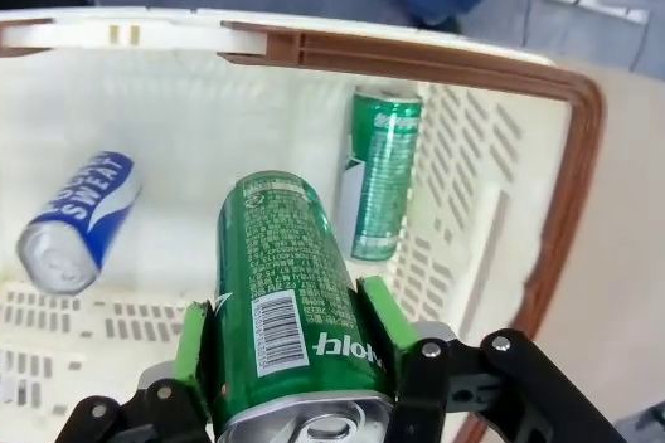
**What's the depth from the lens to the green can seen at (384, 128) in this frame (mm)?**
317 mm.

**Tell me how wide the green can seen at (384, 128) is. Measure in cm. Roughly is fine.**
5 cm or so.

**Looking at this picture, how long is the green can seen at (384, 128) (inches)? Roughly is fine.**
It measures roughly 5 in.

